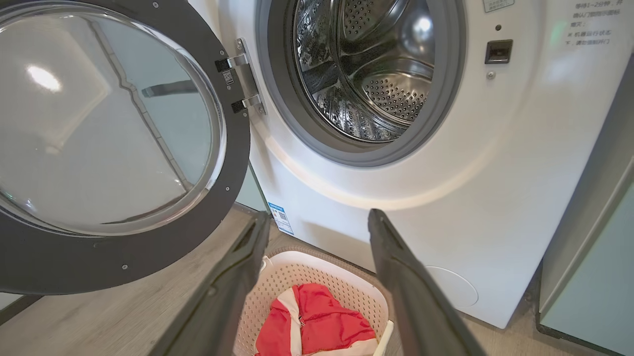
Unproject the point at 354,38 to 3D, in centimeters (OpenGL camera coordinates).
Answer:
(10.5, 38.0, -63.9)

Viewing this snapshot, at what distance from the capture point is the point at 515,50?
227 mm

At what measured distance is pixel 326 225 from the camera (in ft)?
1.938

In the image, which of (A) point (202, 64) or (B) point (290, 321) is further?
(B) point (290, 321)

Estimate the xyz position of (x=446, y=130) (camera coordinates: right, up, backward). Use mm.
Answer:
(171, 64, -314)

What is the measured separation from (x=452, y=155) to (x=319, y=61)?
451 mm

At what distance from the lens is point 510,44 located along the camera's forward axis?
0.744 feet

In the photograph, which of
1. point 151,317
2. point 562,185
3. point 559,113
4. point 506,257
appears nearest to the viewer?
point 559,113

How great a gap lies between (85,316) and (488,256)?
3.415 feet

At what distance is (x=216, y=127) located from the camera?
447mm

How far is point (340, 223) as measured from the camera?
1.804 ft

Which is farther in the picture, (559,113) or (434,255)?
(434,255)

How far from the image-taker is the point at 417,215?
397mm

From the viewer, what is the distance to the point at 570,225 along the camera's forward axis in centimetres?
27.5

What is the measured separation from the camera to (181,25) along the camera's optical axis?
0.365 meters

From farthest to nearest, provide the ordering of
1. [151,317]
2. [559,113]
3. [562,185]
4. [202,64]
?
[151,317] > [202,64] > [562,185] > [559,113]

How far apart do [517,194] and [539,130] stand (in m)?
0.084

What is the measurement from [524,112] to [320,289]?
0.470 meters

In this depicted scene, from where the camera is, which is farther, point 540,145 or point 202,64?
point 202,64

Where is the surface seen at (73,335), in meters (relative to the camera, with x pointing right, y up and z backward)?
(-0.679, -0.435, -0.637)

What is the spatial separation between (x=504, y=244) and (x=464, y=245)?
0.054m

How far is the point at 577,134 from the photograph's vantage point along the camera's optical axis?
21.9cm

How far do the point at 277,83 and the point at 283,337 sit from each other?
0.477 m
